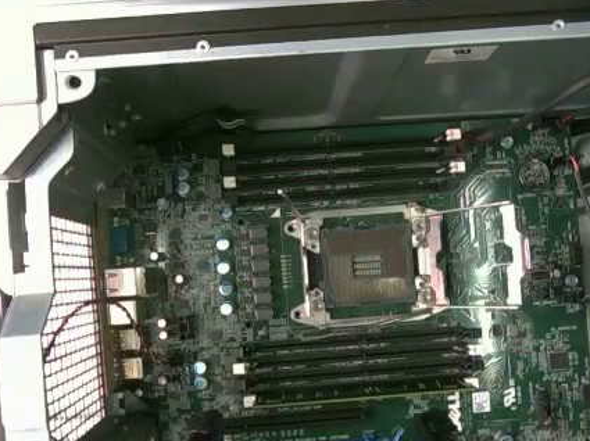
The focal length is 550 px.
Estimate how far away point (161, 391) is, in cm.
35.0
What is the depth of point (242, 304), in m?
0.353
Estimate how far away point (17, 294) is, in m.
0.217
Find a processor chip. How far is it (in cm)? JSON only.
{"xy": [367, 262], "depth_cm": 35.4}
